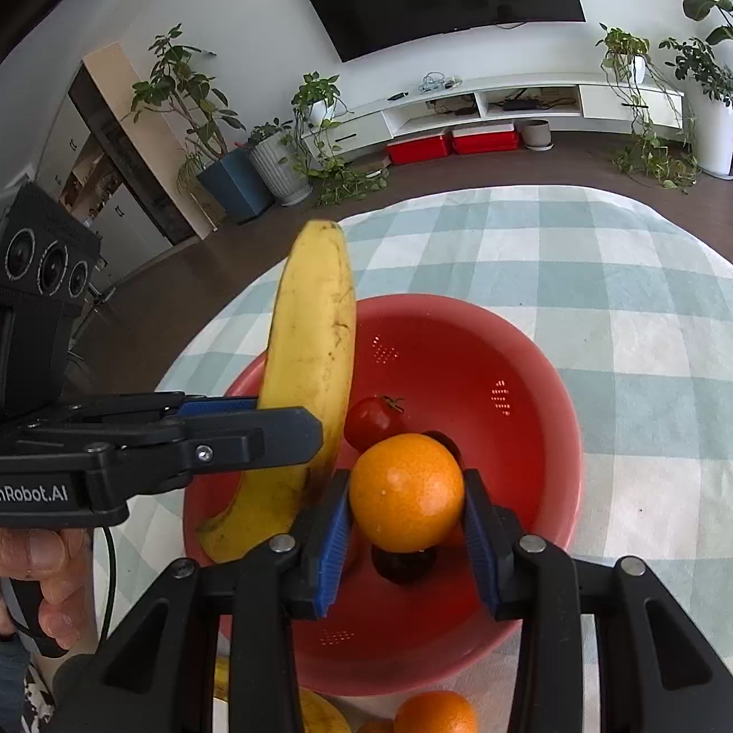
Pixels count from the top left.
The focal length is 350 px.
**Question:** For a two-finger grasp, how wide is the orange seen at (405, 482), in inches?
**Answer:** 1.4in

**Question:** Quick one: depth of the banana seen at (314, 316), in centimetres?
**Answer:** 11.5cm

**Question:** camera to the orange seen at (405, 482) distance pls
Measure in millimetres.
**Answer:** 98mm

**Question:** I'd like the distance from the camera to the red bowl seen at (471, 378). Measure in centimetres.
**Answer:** 17.8cm

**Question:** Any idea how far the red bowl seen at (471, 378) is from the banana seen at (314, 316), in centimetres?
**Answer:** 9.3cm

